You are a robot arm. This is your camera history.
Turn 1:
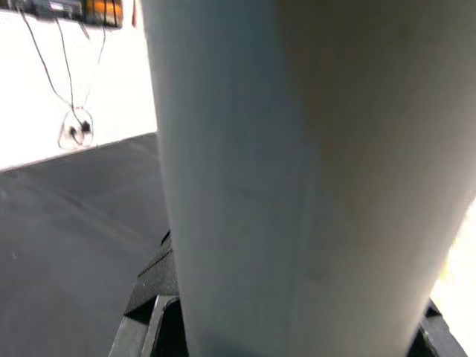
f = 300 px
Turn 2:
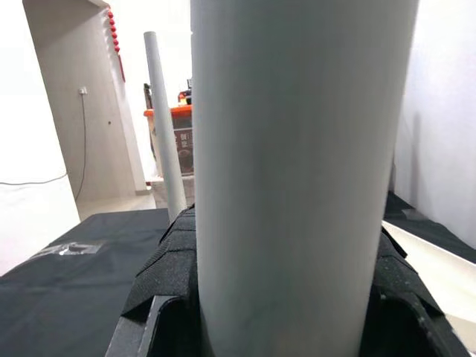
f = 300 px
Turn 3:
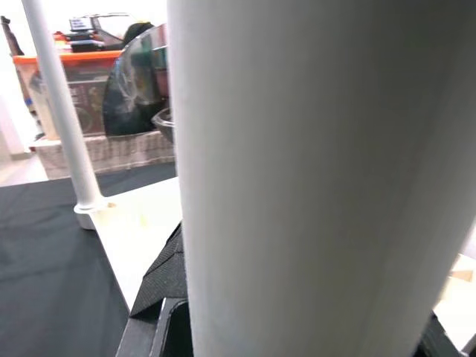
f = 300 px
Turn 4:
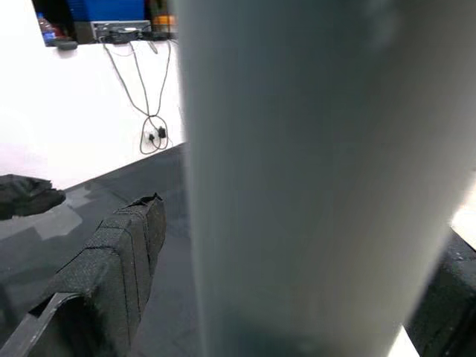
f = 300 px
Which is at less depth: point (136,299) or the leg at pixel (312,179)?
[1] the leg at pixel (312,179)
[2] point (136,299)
1
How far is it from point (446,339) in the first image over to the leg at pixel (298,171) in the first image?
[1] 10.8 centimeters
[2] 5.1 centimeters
2
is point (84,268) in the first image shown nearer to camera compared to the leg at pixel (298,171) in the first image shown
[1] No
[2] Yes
1
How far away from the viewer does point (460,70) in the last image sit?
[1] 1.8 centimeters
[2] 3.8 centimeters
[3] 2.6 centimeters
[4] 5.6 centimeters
2
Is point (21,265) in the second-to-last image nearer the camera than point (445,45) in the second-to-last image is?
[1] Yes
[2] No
2
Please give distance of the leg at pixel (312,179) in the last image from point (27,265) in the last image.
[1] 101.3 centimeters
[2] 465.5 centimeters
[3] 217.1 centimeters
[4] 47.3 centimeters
4
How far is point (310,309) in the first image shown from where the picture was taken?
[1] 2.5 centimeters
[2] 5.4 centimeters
2
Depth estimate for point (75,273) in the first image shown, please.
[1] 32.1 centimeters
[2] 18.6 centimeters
1
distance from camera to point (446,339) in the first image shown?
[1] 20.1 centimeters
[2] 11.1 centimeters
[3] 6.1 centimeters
3
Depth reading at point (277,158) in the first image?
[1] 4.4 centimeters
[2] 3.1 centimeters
1
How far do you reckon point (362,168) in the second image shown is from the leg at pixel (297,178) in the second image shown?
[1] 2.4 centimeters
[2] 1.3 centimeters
2
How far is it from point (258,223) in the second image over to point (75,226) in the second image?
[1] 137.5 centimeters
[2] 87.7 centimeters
2
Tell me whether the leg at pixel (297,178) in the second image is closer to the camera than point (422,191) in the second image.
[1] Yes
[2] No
1
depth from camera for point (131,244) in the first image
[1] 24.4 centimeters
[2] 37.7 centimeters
2
